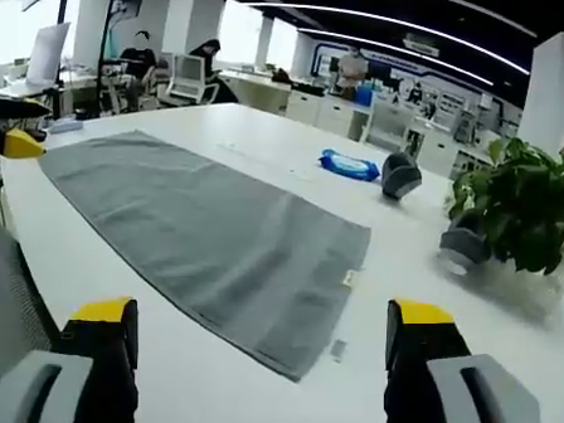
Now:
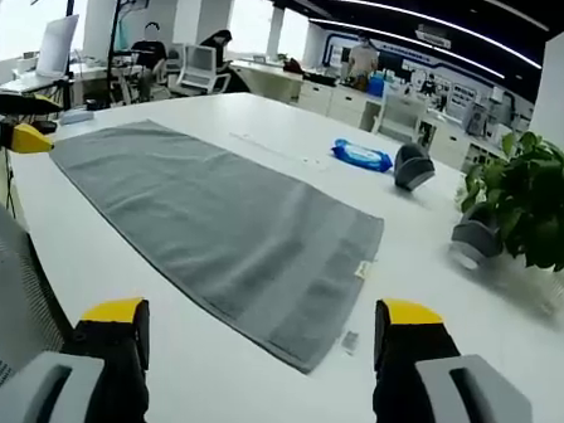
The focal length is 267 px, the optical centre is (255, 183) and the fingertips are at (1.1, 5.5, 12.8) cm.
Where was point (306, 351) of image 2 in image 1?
[294, 360]
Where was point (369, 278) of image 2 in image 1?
[357, 287]
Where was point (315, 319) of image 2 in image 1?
[302, 327]
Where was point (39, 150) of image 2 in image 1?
[31, 155]
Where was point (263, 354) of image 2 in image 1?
[251, 362]
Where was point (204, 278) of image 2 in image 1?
[191, 288]
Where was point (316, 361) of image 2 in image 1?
[305, 370]
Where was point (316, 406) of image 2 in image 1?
[306, 413]
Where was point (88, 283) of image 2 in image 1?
[76, 291]
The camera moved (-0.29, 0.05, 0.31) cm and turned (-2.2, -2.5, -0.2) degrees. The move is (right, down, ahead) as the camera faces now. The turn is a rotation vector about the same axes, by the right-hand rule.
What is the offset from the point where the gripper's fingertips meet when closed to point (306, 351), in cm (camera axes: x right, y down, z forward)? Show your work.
Same point in image 1: (294, 360)
Lens distortion: too large to triangulate
Depth by eye ≈ 22.1 cm
Right of the camera ≈ 5.1 cm
Down from the camera ≈ 16.6 cm
Offset = (right, down, depth) − fingertips = (5.1, 16.6, 22.1) − (1.1, 5.5, 12.8) = (4.0, 11.1, 9.3) cm
Between the fingers? no
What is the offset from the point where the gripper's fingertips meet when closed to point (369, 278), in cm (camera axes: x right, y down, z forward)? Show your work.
Same point in image 1: (357, 287)
Lens distortion: too large to triangulate
Depth by eye ≈ 32.4 cm
Right of the camera ≈ 15.7 cm
Down from the camera ≈ 13.1 cm
Offset = (right, down, depth) − fingertips = (15.7, 13.1, 32.4) − (1.1, 5.5, 12.8) = (14.6, 7.6, 19.6) cm
Between the fingers? no
